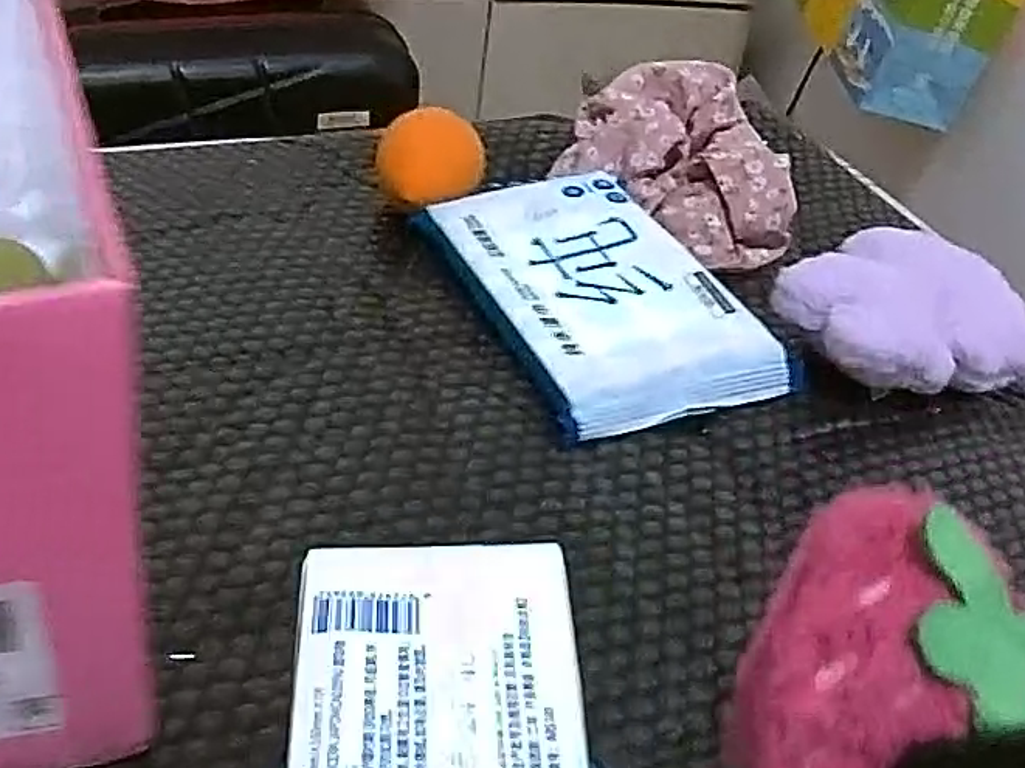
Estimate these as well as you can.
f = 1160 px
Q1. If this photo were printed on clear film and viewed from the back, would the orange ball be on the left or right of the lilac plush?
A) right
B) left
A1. A

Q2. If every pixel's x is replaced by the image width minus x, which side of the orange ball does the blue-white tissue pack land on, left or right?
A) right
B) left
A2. B

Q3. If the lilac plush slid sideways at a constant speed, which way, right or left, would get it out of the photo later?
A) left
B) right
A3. A

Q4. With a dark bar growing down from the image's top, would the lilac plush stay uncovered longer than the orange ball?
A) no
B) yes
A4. B

